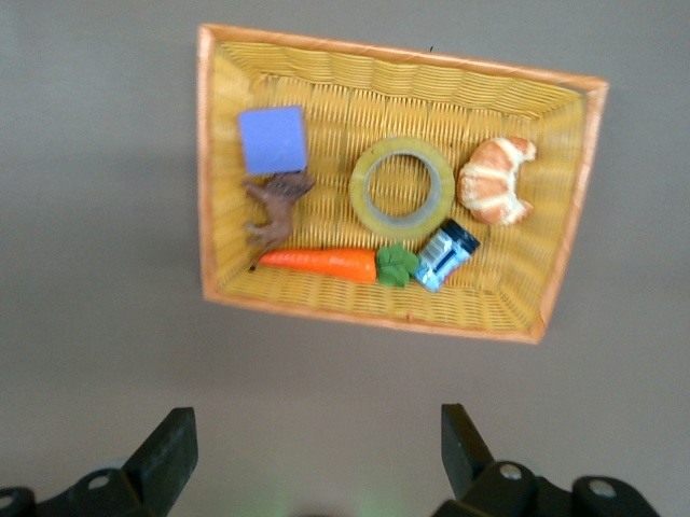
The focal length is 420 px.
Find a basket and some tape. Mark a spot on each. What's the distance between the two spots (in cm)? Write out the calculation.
Basket: pixel (362, 94), depth ≈ 45.5 cm
Tape: pixel (415, 225), depth ≈ 45.5 cm
Offset across the image ≈ 15.5 cm
Depth offset = 45.5 - 45.5 = 0.0 cm
Total distance = sqrt(offset across the image^2 + depth offset^2) = sqrt(15.5^2 + 0.0^2) = 15.5 cm
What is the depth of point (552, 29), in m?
0.434
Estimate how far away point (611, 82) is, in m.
0.448
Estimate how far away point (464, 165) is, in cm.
47.9
